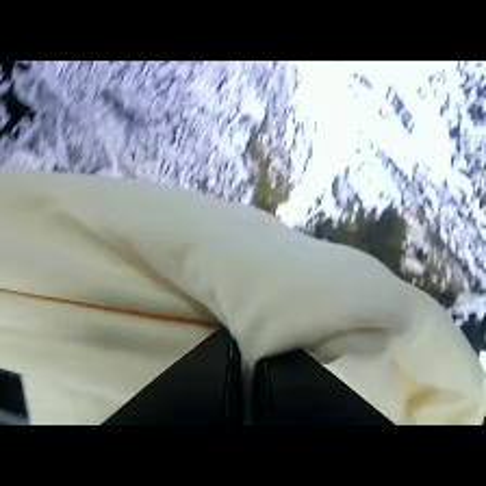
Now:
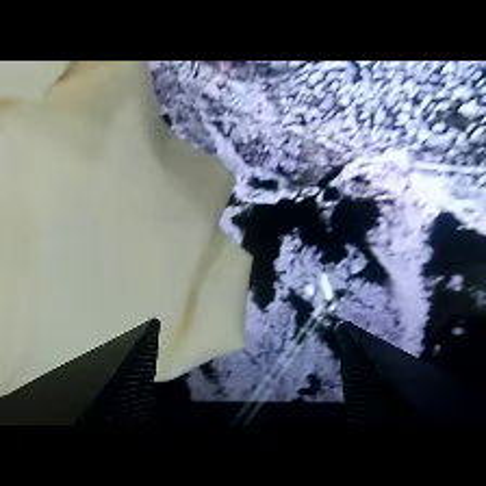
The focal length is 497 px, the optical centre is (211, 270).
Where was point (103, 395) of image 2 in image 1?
on the gripper
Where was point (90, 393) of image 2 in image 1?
on the gripper
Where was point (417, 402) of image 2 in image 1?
on the gripper
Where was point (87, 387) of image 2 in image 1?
on the gripper
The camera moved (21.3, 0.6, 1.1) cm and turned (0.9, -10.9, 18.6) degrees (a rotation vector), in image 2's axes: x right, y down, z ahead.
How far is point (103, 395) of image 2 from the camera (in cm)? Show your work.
Match in image 1: it moves with the camera, so can't triangulate
Estimated depth ~ 13.5 cm
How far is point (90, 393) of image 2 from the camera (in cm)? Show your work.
Match in image 1: it moves with the camera, so can't triangulate
Estimated depth ~ 13.0 cm
